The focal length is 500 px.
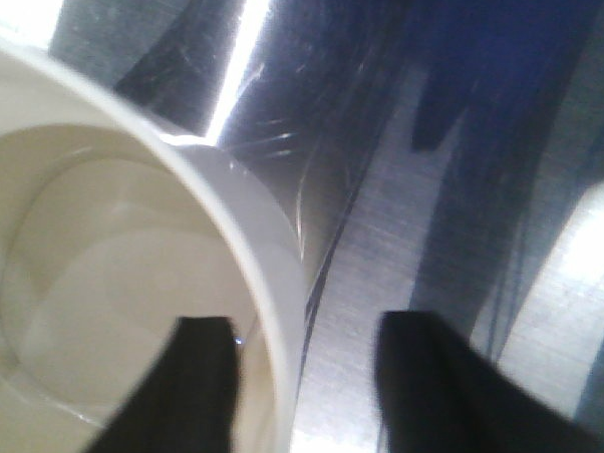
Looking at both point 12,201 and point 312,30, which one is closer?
point 12,201

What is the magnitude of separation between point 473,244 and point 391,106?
0.061 meters

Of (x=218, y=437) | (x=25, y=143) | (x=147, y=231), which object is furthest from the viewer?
(x=147, y=231)

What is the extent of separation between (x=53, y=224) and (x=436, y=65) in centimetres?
15.0

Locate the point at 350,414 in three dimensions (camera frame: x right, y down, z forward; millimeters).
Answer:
(18, 70, 187)

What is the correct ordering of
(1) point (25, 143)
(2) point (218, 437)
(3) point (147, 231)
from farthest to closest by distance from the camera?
(3) point (147, 231) > (1) point (25, 143) > (2) point (218, 437)

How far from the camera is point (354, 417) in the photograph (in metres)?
0.187

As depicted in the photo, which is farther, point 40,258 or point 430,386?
point 40,258

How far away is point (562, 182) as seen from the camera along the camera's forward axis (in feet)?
0.612

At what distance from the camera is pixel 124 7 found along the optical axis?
18.6cm

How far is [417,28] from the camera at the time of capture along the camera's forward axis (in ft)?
0.612

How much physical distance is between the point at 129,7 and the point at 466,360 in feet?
0.566

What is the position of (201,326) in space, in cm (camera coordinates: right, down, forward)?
(-2.0, 2.0, 10.1)

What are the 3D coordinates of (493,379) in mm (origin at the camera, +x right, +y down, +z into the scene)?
(31, 25, 83)

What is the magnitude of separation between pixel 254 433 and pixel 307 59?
0.133 m

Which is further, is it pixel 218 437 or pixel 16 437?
pixel 16 437

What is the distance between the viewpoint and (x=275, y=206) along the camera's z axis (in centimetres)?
17.6

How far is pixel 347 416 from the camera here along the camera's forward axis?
187 millimetres

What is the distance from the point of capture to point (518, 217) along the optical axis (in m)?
0.188

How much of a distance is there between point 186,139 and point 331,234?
0.207ft

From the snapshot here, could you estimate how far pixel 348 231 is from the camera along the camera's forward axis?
183mm

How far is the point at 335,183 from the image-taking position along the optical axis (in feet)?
0.609

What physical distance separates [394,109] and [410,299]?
73 mm
